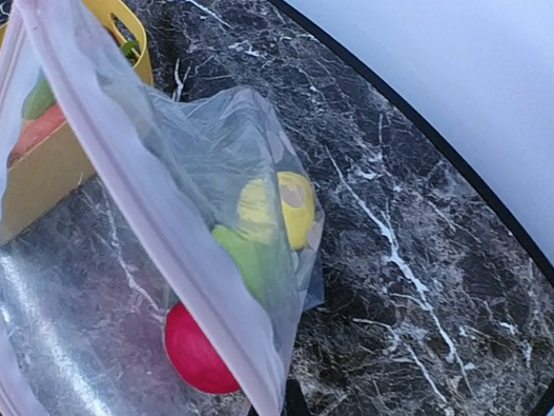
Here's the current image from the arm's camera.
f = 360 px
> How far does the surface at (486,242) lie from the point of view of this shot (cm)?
approx. 38.2 cm
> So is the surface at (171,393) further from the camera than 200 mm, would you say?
yes
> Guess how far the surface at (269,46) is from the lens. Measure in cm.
approx. 45.0 cm
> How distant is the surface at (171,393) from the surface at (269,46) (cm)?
approx. 43.1 cm
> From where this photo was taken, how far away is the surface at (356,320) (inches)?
approx. 13.7 in
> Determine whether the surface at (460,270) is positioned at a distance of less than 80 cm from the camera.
yes
